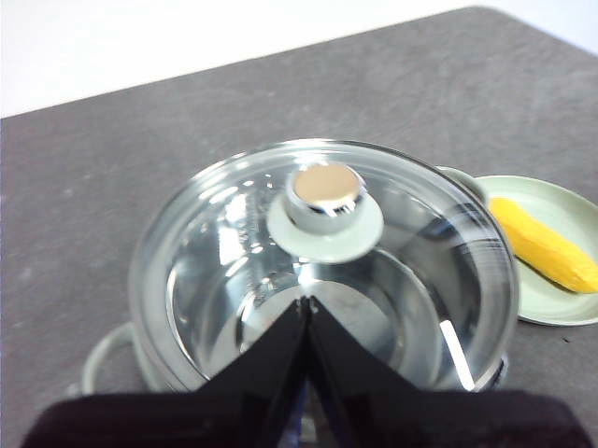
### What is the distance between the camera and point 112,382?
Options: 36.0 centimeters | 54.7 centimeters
36.0 centimeters

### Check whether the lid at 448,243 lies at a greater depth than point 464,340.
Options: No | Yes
Yes

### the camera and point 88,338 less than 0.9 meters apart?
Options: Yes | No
Yes

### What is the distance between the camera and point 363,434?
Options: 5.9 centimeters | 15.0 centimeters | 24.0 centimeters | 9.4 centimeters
5.9 centimeters

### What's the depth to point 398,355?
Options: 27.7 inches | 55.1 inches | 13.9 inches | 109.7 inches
13.9 inches

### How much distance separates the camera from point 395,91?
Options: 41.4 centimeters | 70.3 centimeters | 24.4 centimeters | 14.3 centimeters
70.3 centimeters

